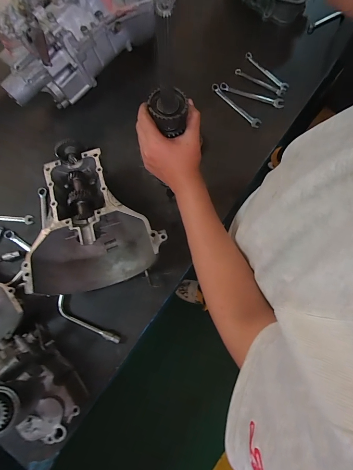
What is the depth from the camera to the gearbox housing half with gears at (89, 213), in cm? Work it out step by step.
Edge pixels: (69, 140), (68, 294)
Real size across the view ≈ 37.2 cm
Size in the image = √((69 - 68)² + (294 - 140)²) = 154 px
Focal length ≈ 270 px
Distance from the camera = focal length × real size / size in the image = 270 × 37.2 / 154 = 65.2 cm
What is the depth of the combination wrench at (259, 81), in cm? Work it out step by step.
Edge pixels: (235, 70), (283, 94)
Real size across the view ≈ 16.4 cm
Size in the image = √((283 - 235)² + (94 - 70)²) = 54 px
Distance from the camera = focal length × real size / size in the image = 270 × 16.4 / 54 = 82.0 cm
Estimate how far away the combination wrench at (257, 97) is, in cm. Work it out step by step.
Edge pixels: (220, 84), (284, 105)
Real size across the view ≈ 20.3 cm
Size in the image = √((284 - 220)² + (105 - 84)²) = 67 px
Distance from the camera = focal length × real size / size in the image = 270 × 20.3 / 67 = 81.8 cm
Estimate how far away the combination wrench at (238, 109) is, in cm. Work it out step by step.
Edge pixels: (211, 85), (259, 126)
Real size across the view ≈ 18.8 cm
Size in the image = √((259 - 211)² + (126 - 85)²) = 63 px
Distance from the camera = focal length × real size / size in the image = 270 × 18.8 / 63 = 80.6 cm
